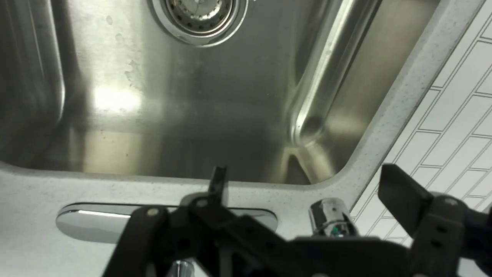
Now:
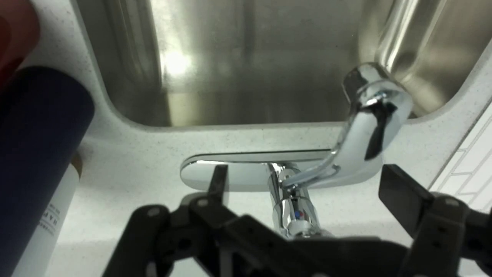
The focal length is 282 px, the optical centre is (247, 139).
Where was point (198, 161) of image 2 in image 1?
[79, 211]
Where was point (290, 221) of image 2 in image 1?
out of view
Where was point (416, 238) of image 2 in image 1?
on the gripper
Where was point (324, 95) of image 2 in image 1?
[237, 147]
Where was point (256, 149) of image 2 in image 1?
[147, 202]
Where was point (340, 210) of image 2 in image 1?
hidden
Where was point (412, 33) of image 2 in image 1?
[319, 102]
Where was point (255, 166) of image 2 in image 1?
hidden
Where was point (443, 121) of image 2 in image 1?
[332, 190]
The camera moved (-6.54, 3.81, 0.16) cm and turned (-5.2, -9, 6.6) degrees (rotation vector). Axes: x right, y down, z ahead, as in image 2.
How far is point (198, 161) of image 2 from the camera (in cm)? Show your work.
In image 1: (79, 211)
Lens distortion: small
Corrected for the turn = (79, 211) rotated by (5.2, 9, -6.6) degrees = (144, 195)
Shift in x = 144 - 198 = -54 px
Pixels from centre = 144 - 247 = -103 px
Depth = (focal length * move right - pixels from centre * move ahead) / shift = (282 * (-6.54) - (-103) * 0.16) / (-54) = (-1844.28 - (-16.48)) / (-54) = -1827.8 / (-54) = 33.8 cm
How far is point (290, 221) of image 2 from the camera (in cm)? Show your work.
In image 1: out of view, so can't triangulate
Estimated depth ≈ 26.6 cm
